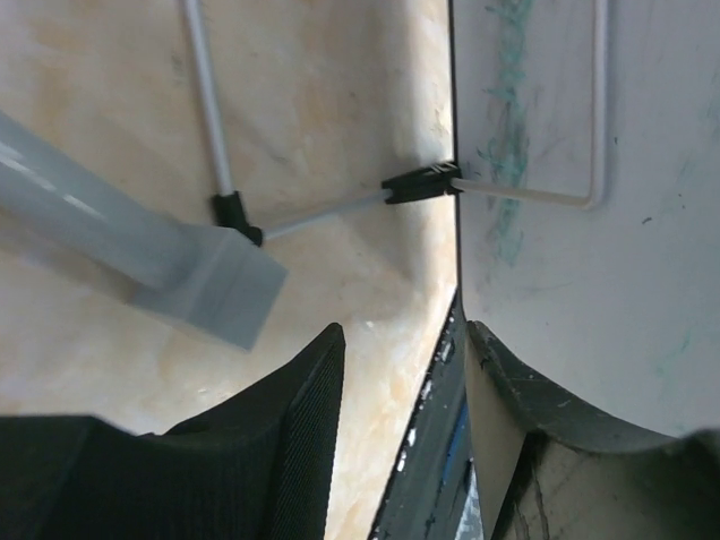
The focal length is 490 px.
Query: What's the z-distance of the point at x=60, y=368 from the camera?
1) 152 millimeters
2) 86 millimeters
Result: 1
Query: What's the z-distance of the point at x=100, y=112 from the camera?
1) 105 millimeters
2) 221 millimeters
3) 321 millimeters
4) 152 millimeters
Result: 4
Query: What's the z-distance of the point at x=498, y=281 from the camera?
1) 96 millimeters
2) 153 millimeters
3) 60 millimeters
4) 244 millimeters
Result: 4
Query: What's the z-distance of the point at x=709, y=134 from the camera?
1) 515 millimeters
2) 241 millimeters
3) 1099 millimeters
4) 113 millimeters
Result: 4
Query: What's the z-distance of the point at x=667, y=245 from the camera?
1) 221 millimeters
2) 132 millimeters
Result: 2
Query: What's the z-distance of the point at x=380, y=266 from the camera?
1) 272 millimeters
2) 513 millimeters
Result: 1
